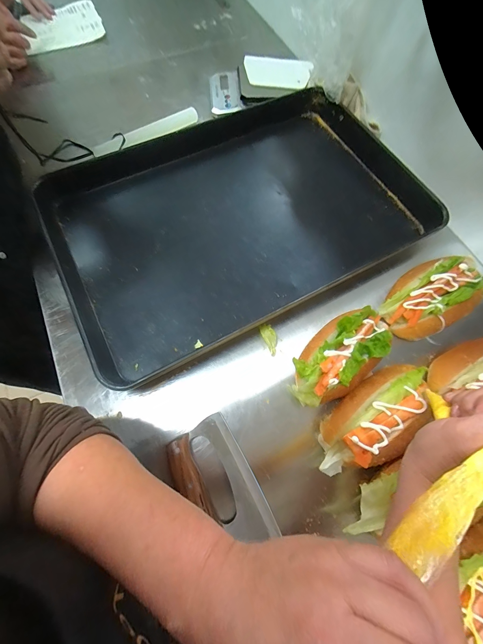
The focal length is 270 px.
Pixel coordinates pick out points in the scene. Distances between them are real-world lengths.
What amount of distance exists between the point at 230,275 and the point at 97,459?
312mm

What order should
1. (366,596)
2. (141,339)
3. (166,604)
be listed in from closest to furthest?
(366,596)
(166,604)
(141,339)

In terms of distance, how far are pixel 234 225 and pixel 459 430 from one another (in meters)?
0.420

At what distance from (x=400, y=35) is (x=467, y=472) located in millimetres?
655

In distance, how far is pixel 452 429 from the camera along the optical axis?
0.215 m

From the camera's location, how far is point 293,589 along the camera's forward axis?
0.137m

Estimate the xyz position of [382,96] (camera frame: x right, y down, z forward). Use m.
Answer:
(0.268, -0.427, 0.514)

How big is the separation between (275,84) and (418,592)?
0.816 metres

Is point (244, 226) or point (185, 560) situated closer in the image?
point (185, 560)

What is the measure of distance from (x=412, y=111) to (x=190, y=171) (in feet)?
1.382

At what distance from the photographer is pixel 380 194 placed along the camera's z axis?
52.7cm

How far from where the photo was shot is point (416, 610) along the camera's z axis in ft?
0.426

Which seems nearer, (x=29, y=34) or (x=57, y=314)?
(x=57, y=314)

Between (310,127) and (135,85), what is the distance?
0.454 m

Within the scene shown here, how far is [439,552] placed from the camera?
158 millimetres

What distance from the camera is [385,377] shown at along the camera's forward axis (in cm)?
34.7

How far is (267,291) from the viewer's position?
440 millimetres

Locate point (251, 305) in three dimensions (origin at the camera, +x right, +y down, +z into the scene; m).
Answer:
(0.016, -0.026, 0.432)

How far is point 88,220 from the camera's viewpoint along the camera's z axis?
0.479 m

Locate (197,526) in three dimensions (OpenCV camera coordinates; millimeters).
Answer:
(-31, 142, 188)

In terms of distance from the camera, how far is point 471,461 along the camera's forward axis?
0.601 ft

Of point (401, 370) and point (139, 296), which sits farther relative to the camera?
point (139, 296)

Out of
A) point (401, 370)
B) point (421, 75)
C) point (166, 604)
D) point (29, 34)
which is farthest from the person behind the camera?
point (29, 34)
